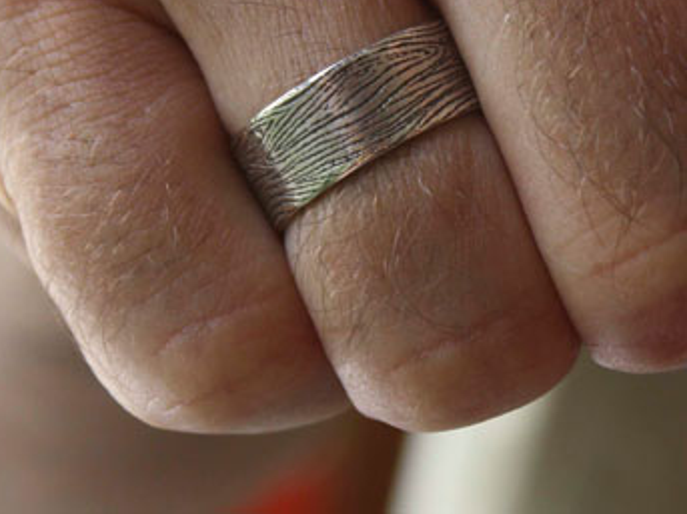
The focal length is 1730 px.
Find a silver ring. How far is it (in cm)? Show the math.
Position in the image: (353, 117)
Edges: (249, 181), (457, 53)
Apparent span = √((457 − 249)² + (181 − 53)²) = 244 px
True span ≈ 2.0 cm
Depth = focal length × true span / apparent span = 1730 × 2.0 / 244 = 14.2 cm
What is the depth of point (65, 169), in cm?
14.7
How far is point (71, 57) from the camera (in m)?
0.148
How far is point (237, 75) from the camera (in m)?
0.145
